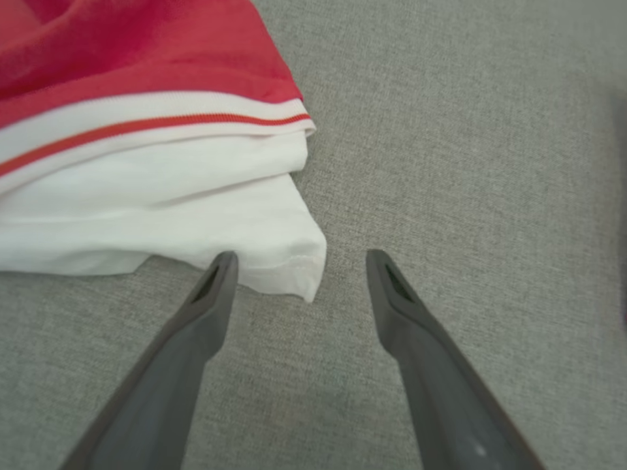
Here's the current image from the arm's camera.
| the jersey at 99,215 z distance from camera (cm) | 10.2 |
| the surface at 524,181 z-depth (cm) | 16.0 |
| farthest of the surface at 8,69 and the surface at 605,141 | surface at 605,141 |
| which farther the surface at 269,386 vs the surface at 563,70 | surface at 563,70 |
